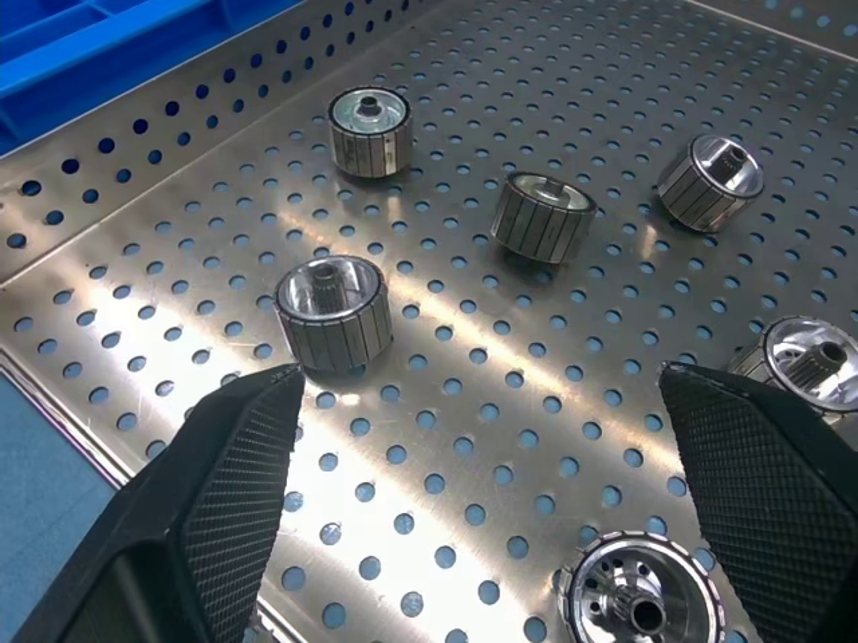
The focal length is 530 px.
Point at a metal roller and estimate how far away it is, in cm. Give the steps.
Position in the image: (331, 300)
Edge pixels: (285, 330), (386, 296)
Span in the image = √((386 - 285)² + (330 - 296)²) = 107 px
Real span ≈ 3.6 cm
Distance from the camera = focal length × real span / span in the image = 530 × 3.6 / 107 = 17.8 cm
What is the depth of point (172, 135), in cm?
23.5
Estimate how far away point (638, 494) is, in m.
0.176
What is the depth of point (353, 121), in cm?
23.4
